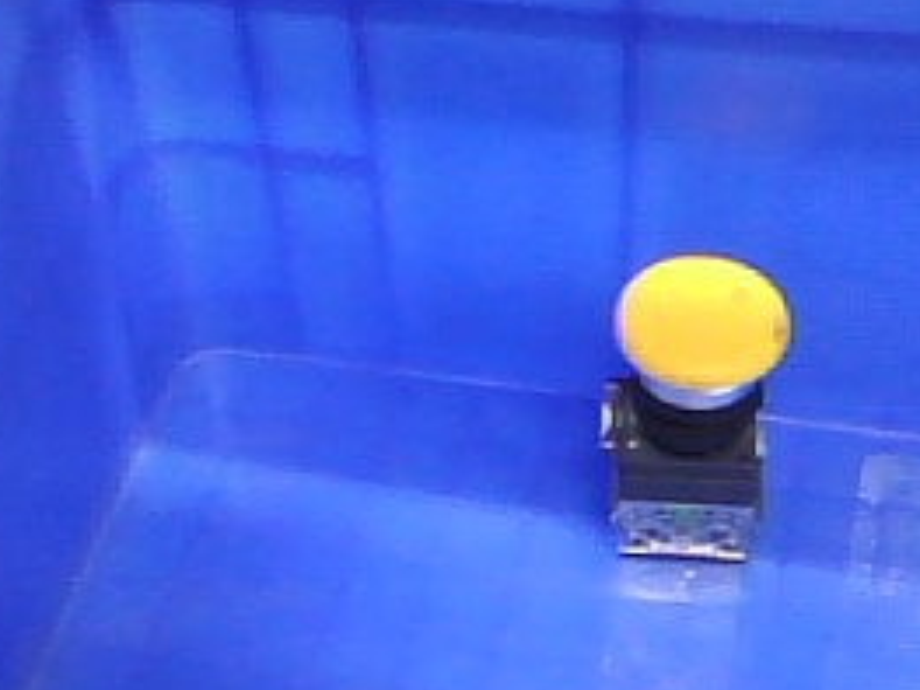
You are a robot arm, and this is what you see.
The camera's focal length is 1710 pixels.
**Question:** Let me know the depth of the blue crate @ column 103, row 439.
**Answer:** Its depth is about 44.1 centimetres.

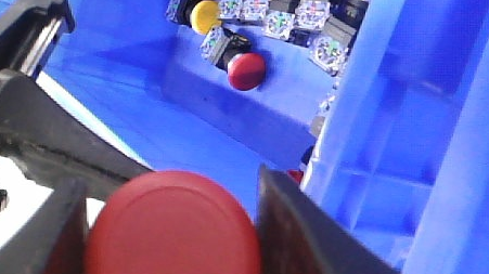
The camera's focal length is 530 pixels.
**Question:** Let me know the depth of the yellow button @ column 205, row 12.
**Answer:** Its depth is about 51.6 centimetres.

